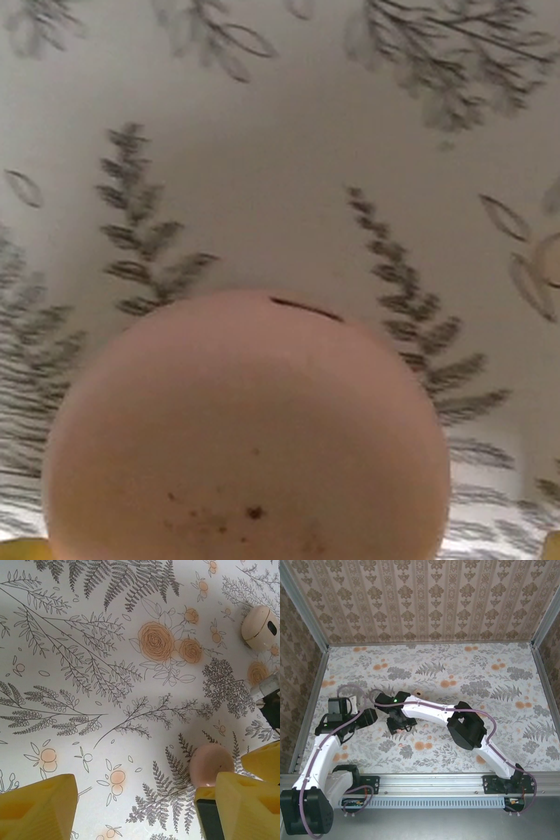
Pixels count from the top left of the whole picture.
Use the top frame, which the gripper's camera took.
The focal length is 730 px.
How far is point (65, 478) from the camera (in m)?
0.081
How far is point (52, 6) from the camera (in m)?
0.083
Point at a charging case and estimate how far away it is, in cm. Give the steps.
Pixel: (246, 475)
Endpoints: (45, 482), (449, 482)
Size in the image = 449 - 45 = 404 px
Physical size: about 4.7 cm
Distance = focal length * physical size / size in the image = 730 * 4.7 / 404 = 8.5 cm
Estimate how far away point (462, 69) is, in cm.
8.4
